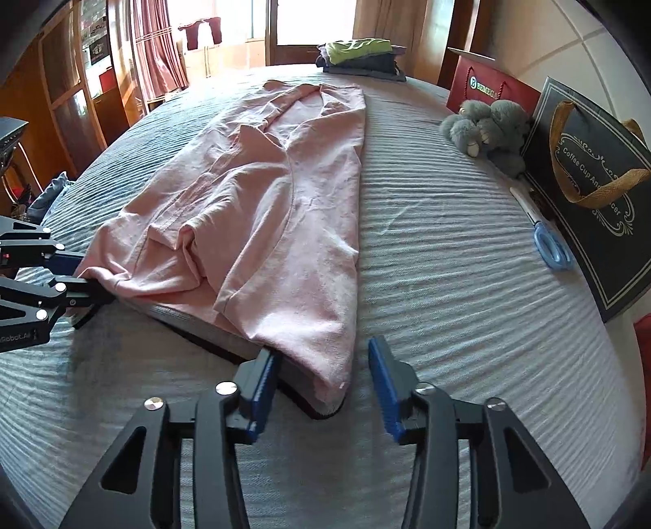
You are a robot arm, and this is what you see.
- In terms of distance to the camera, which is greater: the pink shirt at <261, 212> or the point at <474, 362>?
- The pink shirt at <261, 212>.
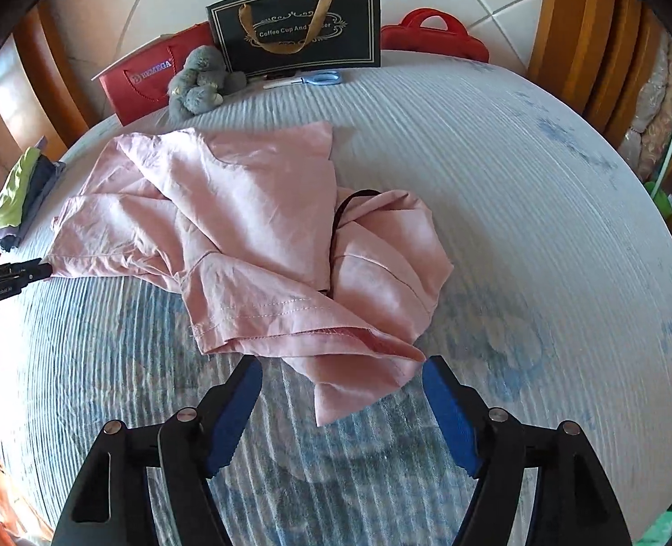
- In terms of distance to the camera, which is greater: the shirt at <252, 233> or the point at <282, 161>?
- The point at <282, 161>.
